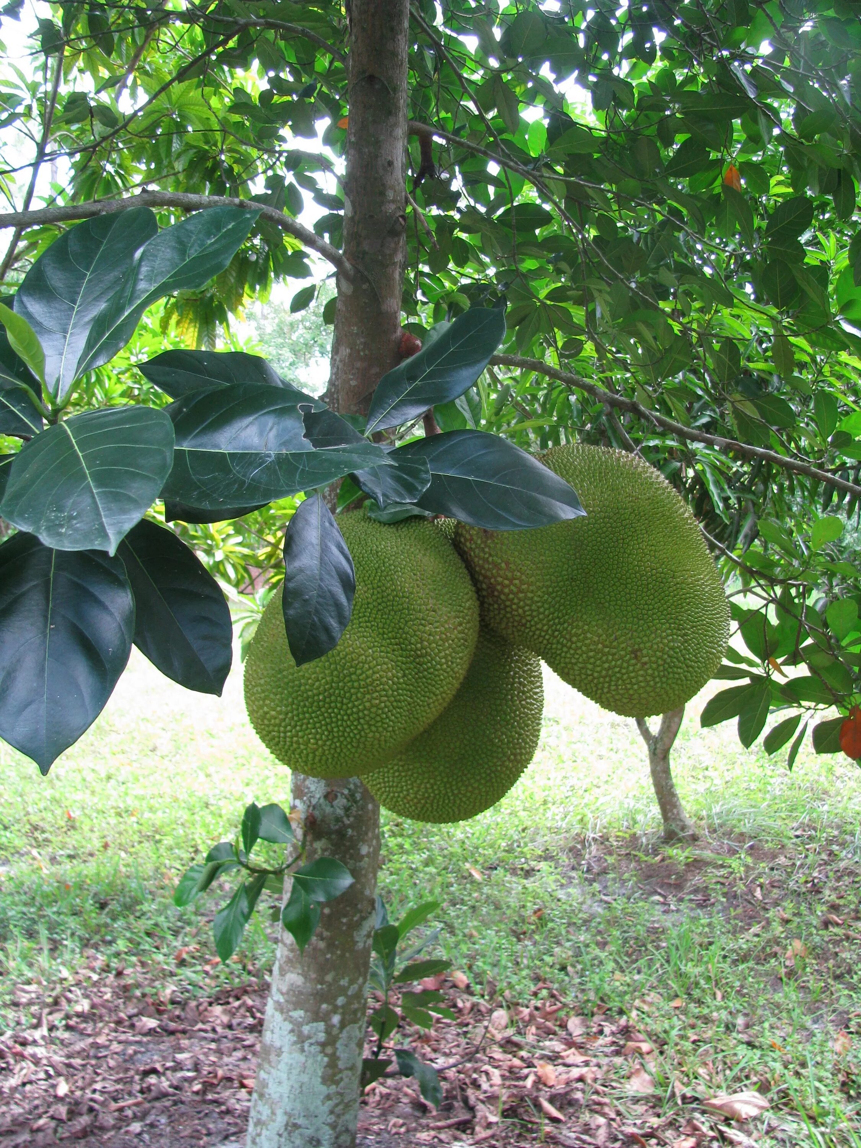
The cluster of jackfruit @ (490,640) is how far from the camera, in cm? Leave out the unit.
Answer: 134
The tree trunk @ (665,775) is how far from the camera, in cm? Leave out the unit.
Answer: 343
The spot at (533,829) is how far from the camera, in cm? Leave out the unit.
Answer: 365
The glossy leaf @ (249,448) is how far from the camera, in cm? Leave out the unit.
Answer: 82
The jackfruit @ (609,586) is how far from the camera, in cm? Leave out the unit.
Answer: 126
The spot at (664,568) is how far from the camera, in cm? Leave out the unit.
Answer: 127
